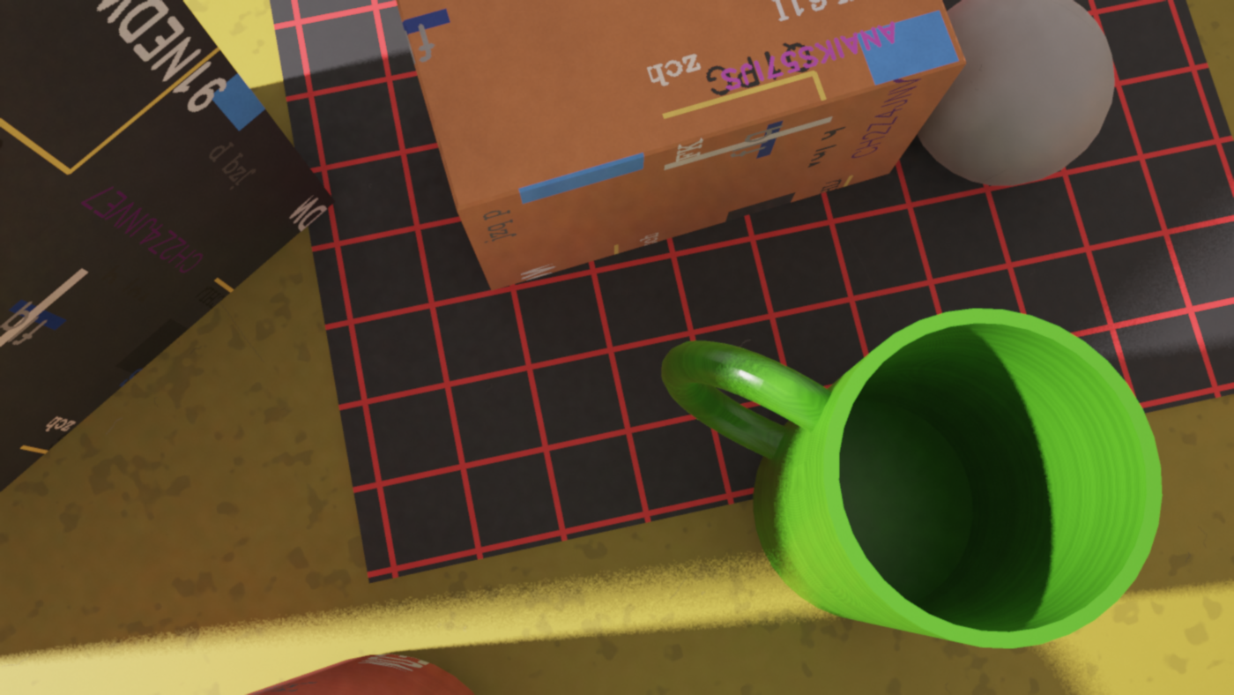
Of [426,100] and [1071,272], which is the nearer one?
[426,100]

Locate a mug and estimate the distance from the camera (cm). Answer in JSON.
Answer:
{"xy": [945, 476], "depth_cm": 33.1}

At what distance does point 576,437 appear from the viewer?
337mm

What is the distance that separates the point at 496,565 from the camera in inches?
13.01

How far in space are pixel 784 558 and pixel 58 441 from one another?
0.215m

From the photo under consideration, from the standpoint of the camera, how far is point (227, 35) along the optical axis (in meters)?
0.362

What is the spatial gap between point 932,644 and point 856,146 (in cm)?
14.4

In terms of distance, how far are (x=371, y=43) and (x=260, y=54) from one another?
0.036 metres

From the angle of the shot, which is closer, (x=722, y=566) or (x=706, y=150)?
(x=706, y=150)

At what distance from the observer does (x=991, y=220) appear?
1.150 feet

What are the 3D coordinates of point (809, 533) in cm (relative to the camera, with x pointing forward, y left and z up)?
(24.8, -4.2, -4.1)

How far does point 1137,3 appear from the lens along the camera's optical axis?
1.197 ft

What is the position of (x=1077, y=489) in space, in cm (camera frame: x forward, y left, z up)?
(25.5, -10.4, -3.2)

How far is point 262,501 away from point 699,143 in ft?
0.551

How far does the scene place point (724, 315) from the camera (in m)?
0.344

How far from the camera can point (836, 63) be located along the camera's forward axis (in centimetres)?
27.4

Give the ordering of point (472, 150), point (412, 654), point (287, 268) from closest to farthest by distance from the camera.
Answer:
point (472, 150)
point (412, 654)
point (287, 268)

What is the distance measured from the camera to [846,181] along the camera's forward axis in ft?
1.136
